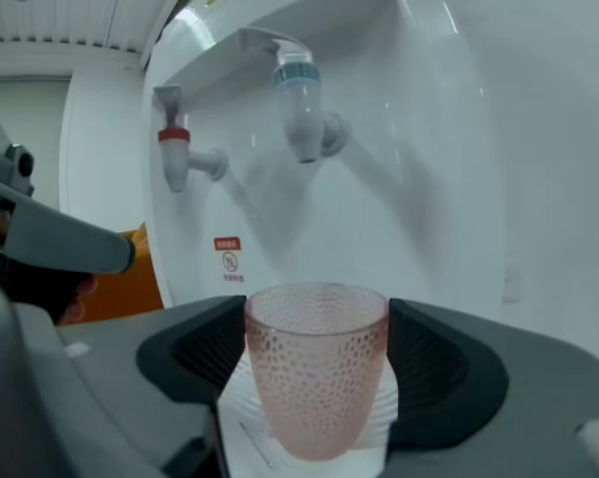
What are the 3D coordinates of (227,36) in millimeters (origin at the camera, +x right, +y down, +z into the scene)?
(-62, -156, 105)

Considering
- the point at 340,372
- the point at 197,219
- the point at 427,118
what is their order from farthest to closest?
the point at 197,219 → the point at 427,118 → the point at 340,372

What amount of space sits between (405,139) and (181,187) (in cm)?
16.4

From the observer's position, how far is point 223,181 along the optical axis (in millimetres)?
174

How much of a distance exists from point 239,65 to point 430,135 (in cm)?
17.1

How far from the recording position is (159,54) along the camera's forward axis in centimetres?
14.4

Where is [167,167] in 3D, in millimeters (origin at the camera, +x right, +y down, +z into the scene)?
(-100, -50, 129)

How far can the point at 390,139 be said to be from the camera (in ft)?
0.357

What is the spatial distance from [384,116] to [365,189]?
0.051 metres

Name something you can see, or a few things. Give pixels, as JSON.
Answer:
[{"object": "pink dimpled glass cup", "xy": [314, 395]}]

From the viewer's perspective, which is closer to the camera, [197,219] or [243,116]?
[243,116]

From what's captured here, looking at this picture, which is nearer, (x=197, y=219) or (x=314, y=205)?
(x=314, y=205)

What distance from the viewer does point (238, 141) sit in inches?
6.26

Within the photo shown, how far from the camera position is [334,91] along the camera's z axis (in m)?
0.115

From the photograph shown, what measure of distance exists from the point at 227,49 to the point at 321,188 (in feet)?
0.473

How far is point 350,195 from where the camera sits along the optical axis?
0.425 feet

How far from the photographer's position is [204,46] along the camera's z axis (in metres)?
0.115

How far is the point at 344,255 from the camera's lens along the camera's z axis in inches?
5.54
